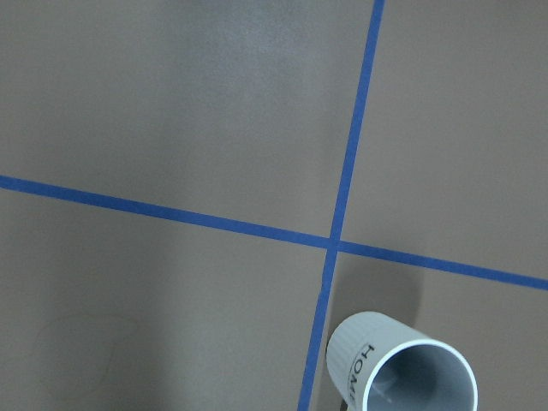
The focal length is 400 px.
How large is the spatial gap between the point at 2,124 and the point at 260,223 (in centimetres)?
22.5

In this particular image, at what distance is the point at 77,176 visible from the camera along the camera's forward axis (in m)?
0.325

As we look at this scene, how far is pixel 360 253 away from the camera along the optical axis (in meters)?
0.359

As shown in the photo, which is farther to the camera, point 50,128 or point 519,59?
point 519,59

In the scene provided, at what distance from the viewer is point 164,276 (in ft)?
1.091

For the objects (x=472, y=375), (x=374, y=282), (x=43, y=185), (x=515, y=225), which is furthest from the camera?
(x=515, y=225)

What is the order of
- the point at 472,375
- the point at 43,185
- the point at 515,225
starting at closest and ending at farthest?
the point at 472,375 < the point at 43,185 < the point at 515,225

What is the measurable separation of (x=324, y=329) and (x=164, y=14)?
0.308 metres

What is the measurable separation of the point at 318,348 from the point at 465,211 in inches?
7.43

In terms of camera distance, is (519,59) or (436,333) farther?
(519,59)

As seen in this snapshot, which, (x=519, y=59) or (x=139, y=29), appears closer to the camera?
(x=139, y=29)

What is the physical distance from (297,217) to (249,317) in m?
0.096

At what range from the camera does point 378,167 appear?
365mm

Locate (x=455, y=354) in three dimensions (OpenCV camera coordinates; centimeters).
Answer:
(12.5, 10.4, 27.6)

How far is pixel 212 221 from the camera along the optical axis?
34.0 centimetres

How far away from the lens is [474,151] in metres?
0.380

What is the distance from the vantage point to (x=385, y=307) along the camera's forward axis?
36.1 cm

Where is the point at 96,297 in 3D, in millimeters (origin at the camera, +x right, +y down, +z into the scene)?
(-146, 76, 324)

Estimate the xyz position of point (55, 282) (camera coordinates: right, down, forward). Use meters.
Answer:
(-0.177, 0.064, 0.319)

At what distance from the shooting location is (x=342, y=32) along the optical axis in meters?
0.364

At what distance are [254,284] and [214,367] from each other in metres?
0.077

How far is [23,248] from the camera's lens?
316 millimetres

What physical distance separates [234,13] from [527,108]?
297 millimetres
